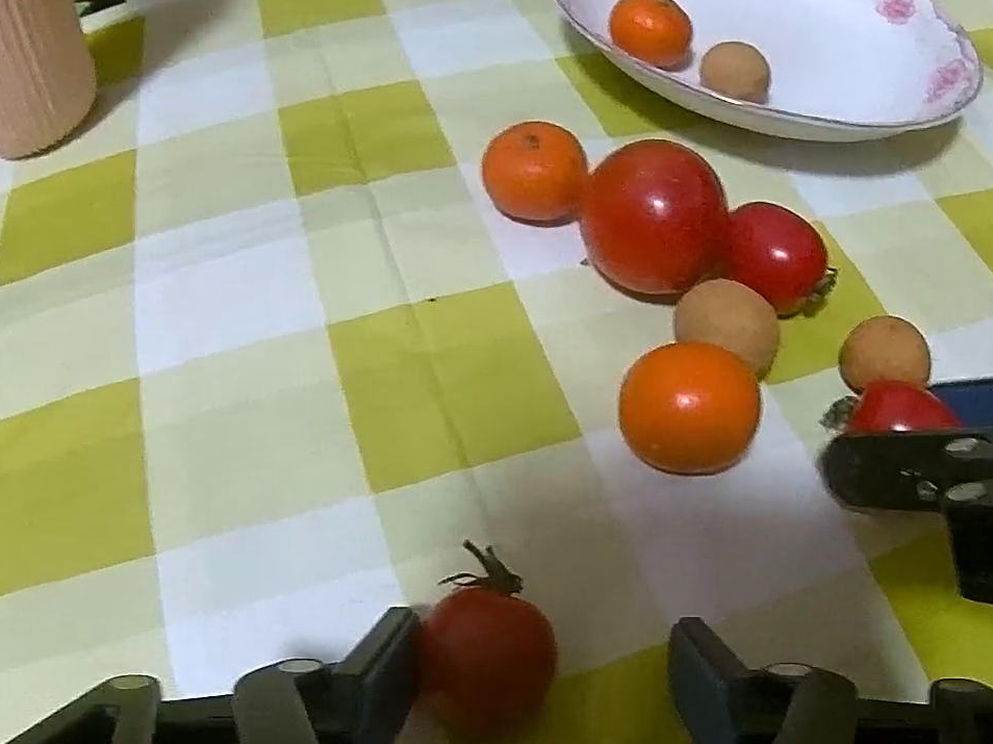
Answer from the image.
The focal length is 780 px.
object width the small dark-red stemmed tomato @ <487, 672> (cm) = 2.8
